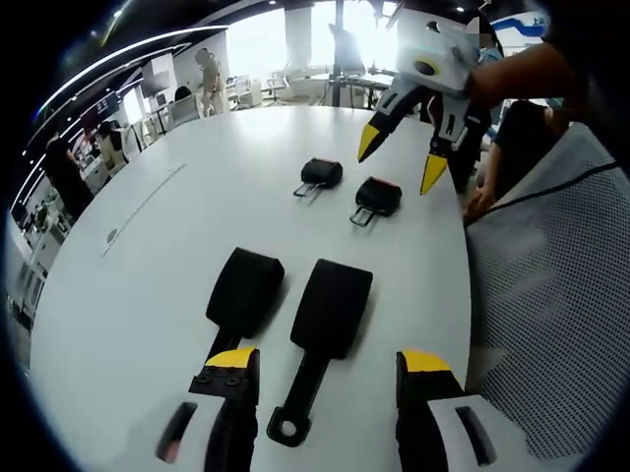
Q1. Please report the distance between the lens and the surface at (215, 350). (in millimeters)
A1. 153 millimeters

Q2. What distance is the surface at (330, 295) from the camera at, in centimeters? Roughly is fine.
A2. 16 centimeters

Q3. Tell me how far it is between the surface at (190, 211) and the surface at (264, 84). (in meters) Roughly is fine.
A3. 4.00 meters

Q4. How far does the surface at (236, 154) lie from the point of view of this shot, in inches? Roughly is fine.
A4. 15 inches

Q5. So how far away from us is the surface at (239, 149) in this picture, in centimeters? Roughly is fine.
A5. 38 centimeters

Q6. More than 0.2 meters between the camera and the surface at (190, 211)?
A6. Yes

